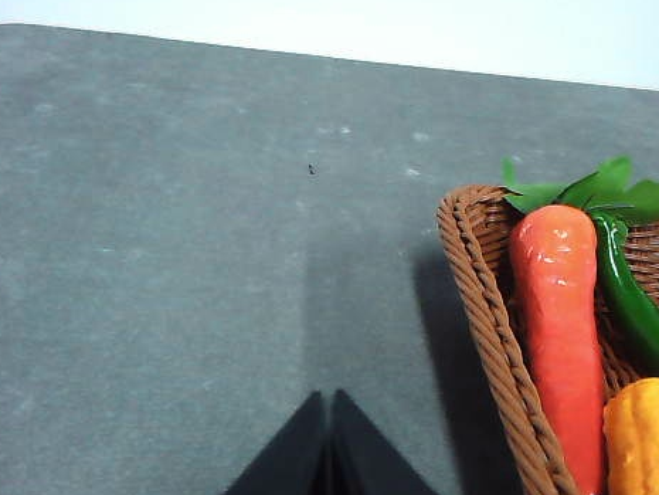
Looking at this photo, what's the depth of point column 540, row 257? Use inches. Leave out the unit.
11.5
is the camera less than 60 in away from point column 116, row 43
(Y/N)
Y
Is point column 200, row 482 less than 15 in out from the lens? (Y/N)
Y
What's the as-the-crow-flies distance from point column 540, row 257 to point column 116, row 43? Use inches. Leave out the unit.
21.7
